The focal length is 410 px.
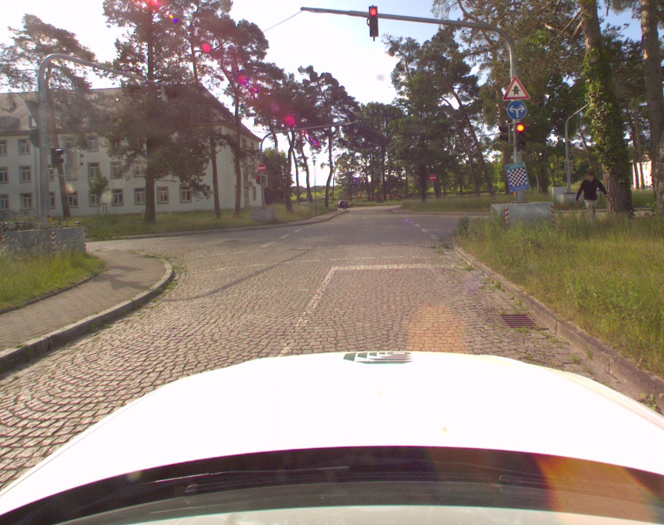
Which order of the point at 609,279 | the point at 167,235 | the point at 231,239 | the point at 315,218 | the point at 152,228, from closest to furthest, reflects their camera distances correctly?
the point at 609,279, the point at 231,239, the point at 167,235, the point at 152,228, the point at 315,218

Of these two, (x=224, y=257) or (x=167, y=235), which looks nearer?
(x=224, y=257)

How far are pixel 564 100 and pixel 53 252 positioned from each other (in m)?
41.8

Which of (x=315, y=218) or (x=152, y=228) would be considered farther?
(x=315, y=218)

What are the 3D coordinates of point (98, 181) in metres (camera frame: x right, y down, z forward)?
(-21.04, -7.40, 39.25)

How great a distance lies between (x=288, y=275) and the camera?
8.81 meters

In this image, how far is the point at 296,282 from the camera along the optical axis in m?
8.09

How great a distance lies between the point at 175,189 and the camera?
54415 mm

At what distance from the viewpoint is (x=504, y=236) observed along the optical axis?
883 cm

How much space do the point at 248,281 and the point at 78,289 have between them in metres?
3.32

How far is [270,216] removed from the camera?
29.7 m

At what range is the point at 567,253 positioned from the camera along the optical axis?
23.8 ft

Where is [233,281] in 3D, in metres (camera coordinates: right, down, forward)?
(-1.94, 0.33, 8.79)

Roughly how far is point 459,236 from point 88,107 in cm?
4503

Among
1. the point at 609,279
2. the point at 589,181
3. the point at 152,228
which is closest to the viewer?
the point at 609,279

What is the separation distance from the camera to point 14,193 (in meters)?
56.7

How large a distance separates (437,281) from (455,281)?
0.32 meters

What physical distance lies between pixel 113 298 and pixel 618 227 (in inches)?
441

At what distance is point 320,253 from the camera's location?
475 inches

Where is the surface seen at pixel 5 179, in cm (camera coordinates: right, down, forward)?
(-4148, -1082, 5643)

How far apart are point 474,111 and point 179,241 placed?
29825 millimetres

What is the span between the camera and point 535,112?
35.3 m

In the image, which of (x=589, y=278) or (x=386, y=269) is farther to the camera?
(x=386, y=269)
